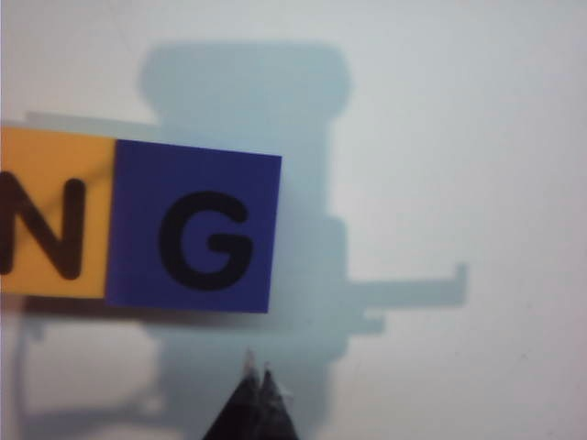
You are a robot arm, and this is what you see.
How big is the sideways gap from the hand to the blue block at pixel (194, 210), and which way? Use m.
left: 0.027
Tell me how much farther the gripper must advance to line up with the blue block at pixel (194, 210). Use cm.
5.7
